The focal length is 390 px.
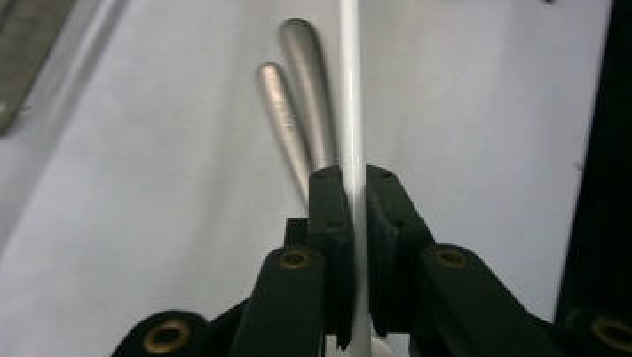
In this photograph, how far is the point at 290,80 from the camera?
0.186 meters

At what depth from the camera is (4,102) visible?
17.2 centimetres

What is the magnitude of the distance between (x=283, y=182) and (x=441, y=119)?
0.264ft

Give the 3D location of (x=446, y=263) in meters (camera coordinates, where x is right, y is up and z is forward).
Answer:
(0.024, -0.015, 0.070)

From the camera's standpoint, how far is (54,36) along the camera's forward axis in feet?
0.612

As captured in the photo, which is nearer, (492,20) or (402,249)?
(402,249)

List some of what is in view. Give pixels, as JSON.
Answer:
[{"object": "thin white stick", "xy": [350, 71]}]

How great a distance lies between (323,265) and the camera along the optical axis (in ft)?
0.231

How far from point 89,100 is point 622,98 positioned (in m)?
0.301

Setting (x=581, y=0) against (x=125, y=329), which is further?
(x=581, y=0)

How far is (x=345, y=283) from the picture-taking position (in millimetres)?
79

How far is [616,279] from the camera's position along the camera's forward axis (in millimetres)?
193

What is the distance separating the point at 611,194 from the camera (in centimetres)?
21.4

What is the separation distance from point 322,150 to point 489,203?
80 millimetres

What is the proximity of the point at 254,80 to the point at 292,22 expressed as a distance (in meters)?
0.034

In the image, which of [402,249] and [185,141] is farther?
[185,141]

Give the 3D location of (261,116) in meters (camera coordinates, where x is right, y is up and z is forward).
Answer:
(-0.026, 0.030, 0.184)

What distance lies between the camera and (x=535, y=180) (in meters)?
0.177
